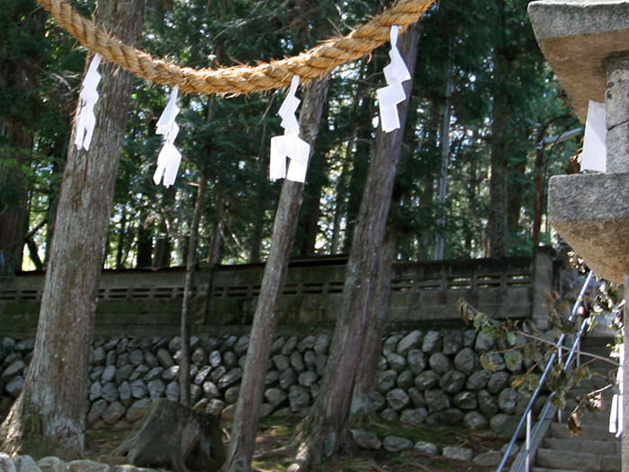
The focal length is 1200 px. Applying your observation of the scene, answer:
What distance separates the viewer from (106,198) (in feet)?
36.2

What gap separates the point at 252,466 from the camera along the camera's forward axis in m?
12.4

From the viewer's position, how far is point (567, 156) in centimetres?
692

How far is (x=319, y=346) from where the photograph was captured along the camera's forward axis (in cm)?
1625

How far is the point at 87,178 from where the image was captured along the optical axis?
10933 millimetres

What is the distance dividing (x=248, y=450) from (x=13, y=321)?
7192 mm

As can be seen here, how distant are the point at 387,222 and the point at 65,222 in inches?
163

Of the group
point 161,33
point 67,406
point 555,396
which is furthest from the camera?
point 161,33

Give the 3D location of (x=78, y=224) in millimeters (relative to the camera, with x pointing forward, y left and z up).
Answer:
(10870, 2160, 103)

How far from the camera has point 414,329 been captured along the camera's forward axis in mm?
16234

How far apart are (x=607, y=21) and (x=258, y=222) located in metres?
15.0

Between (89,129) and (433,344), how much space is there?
34.4 feet

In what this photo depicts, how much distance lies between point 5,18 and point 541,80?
893 centimetres

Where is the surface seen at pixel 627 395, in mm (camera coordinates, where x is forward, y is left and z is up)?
(3699, -939, -474)

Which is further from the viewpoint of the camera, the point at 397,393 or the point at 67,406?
the point at 397,393

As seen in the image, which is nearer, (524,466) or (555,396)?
(555,396)

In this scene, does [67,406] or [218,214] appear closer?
[67,406]

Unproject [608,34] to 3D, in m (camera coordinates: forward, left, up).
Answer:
(3.79, -0.93, 0.64)

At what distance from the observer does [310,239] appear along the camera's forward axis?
65.6 feet

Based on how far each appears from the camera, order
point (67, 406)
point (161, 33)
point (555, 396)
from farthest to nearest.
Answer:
point (161, 33) → point (67, 406) → point (555, 396)

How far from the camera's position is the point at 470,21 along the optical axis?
14630 millimetres

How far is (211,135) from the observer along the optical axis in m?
15.0

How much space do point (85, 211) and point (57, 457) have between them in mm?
2221
